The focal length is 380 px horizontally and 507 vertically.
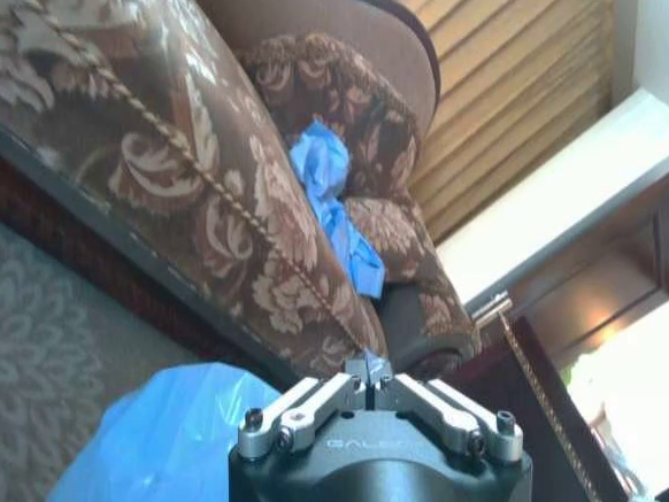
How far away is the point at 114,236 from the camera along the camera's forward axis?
0.77 meters

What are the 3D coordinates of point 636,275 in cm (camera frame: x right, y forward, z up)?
(204.2, 244.2, -12.3)

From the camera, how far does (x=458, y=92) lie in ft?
8.57

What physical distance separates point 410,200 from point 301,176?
0.78m

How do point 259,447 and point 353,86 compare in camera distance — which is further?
point 353,86

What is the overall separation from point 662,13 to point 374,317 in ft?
7.84

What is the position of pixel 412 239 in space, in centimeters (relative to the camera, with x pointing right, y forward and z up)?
(30.2, 144.2, 3.4)

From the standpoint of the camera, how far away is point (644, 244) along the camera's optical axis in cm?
232.5

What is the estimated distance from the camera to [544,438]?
59.3 centimetres

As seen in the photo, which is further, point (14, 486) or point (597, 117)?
point (597, 117)

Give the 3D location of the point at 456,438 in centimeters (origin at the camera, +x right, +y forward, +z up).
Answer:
(4.2, 12.8, -4.9)

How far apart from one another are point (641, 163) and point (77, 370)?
287.5 cm

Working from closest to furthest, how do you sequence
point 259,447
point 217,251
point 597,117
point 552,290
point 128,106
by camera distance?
point 259,447, point 128,106, point 217,251, point 552,290, point 597,117

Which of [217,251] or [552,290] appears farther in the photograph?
[552,290]

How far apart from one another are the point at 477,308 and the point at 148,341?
2111 millimetres

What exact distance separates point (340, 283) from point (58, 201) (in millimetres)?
641

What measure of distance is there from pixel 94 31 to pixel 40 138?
14.5 centimetres

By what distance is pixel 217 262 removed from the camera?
76.9 centimetres

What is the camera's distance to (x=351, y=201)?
1501 mm

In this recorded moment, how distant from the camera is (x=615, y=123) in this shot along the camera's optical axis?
7.996 feet

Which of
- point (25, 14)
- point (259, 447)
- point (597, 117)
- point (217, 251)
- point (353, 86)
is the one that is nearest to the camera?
point (259, 447)

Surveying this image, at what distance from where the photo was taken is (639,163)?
2221mm

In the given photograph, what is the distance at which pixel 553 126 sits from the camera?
2937mm
